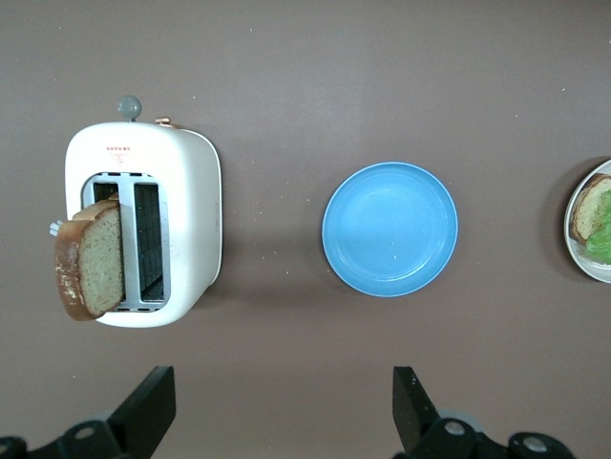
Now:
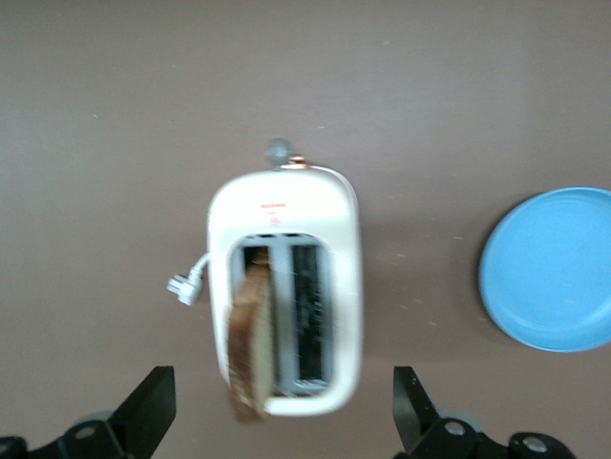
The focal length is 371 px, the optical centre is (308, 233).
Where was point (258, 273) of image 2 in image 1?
[104, 204]
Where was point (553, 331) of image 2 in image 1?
[381, 280]
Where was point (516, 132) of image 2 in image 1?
[356, 114]
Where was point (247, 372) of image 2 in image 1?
[77, 273]
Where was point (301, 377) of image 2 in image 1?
[143, 295]
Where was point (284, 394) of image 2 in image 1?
[127, 308]
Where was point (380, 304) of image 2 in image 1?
[243, 254]
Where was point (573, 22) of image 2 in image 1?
[398, 30]
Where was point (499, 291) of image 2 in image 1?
[339, 245]
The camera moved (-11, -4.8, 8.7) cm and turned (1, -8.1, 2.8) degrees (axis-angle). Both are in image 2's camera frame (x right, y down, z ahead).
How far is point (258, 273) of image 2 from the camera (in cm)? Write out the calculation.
Match in image 1: (104, 204)
Lens distortion: small
Without the rotation = (104, 204) rotated by (-1, 8.1, -2.8) degrees = (167, 220)
Parallax in x = 167 − 258 = -91 px
Pixels from centre = 167 − 308 = -141 px
Depth = (focal length × move right − pixels from centre × move ahead) / parallax = (371 × (-11) − (-141) × 8.7) / (-91) = (-4081 − (-1226.7)) / (-91) = -2854.3 / (-91) = 31.4 cm
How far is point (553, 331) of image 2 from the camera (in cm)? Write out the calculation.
Match in image 1: (381, 280)
Lens distortion: small
Without the rotation = (381, 280) rotated by (-1, 8.1, -2.8) degrees = (440, 284)
Parallax in x = 440 − 553 = -113 px
Pixels from centre = 440 − 308 = 132 px
Depth = (focal length × move right − pixels from centre × move ahead) / parallax = (371 × (-11) − 132 × 8.7) / (-113) = (-4081 − 1148.4) / (-113) = -5229.4 / (-113) = 46.3 cm
